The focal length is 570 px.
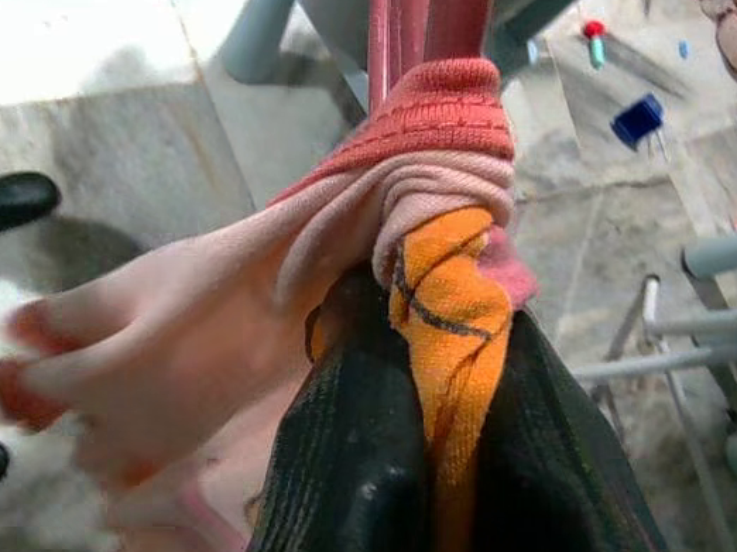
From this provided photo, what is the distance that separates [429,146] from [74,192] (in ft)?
2.634

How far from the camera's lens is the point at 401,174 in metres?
0.073

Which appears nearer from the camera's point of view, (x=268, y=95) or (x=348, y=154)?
(x=348, y=154)

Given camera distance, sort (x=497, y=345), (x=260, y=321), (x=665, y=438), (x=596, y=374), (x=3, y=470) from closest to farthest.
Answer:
(x=497, y=345) < (x=260, y=321) < (x=3, y=470) < (x=596, y=374) < (x=665, y=438)

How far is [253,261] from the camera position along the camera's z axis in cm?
9.7

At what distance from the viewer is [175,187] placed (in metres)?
0.814

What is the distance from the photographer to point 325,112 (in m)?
0.935

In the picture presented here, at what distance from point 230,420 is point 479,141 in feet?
0.274

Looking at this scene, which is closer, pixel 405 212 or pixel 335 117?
pixel 405 212

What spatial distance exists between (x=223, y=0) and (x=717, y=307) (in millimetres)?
1130

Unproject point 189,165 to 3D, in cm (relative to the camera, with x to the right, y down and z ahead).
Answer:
(-26.0, -16.1, 82.9)

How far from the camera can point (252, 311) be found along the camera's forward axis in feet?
0.341

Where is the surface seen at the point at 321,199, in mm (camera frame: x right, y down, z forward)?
(-7, -11, 84)

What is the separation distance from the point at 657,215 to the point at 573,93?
31.1cm

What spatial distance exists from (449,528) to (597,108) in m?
1.293

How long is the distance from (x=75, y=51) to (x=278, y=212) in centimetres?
87.0

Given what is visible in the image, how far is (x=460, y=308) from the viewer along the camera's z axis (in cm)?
6.2

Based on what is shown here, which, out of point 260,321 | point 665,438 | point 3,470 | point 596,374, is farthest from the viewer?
point 665,438

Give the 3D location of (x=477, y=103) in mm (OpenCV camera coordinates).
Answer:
(14, -22, 71)

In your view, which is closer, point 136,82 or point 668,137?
point 136,82

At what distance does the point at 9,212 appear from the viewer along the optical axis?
0.705 m

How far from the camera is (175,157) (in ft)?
2.700

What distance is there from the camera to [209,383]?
12.1 cm
